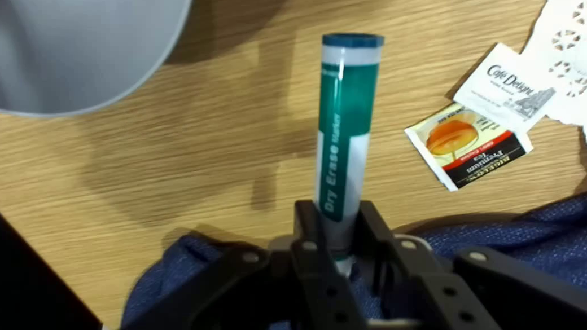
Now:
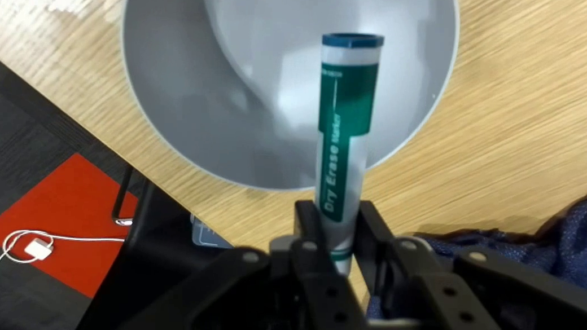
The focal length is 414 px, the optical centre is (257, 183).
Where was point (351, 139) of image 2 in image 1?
moved
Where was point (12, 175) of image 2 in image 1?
out of view
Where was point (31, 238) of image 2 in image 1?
out of view
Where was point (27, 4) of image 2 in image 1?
out of view
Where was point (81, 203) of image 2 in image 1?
out of view
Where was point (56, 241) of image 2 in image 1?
out of view
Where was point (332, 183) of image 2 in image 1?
moved
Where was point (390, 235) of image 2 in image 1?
on the gripper
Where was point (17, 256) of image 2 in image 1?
out of view
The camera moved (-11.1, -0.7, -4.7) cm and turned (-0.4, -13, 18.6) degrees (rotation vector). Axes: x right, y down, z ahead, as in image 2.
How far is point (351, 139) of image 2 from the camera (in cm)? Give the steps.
Same point in image 1: it moved, so can't triangulate
Depth ~ 13.6 cm
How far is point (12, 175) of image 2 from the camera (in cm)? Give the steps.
Same point in image 1: out of view, so can't triangulate
Depth ~ 116.7 cm
